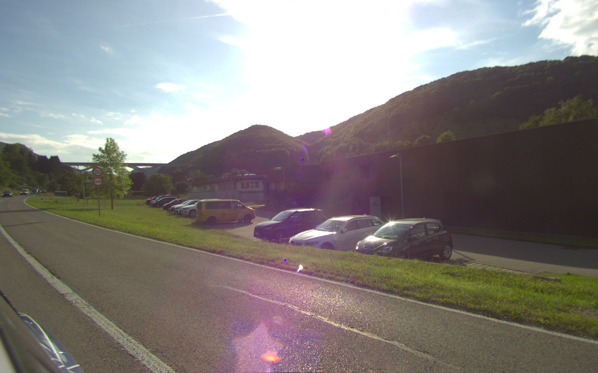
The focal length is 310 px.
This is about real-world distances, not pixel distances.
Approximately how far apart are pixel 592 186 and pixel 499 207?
4.36 m

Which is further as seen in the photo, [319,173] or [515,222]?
[319,173]

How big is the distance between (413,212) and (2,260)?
901 inches

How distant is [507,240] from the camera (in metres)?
15.3

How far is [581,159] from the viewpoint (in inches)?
599

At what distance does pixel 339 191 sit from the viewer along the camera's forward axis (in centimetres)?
3102

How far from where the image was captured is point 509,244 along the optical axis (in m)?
14.2

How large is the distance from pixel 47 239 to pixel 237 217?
50.8 ft

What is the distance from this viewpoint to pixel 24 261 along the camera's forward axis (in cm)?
677

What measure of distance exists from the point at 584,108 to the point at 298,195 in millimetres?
46264

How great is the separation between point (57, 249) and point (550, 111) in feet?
211

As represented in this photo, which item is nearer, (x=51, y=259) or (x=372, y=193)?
(x=51, y=259)

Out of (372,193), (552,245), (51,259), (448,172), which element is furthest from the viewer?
(372,193)

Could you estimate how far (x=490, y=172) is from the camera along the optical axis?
18.8 metres

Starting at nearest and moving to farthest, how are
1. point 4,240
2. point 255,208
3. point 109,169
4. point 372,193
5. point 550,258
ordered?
point 4,240
point 550,258
point 372,193
point 109,169
point 255,208

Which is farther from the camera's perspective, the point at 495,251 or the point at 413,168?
the point at 413,168

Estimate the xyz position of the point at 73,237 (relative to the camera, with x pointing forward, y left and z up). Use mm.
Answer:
(10435, 7409, -1703)

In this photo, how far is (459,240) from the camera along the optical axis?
15437 mm

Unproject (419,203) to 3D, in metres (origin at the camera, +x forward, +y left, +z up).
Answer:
(23.19, -9.34, -1.33)

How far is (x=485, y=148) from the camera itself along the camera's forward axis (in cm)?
1901

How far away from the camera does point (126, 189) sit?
35.4 meters

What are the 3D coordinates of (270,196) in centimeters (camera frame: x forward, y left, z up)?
(3871, 298, -132)

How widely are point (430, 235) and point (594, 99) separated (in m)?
53.2
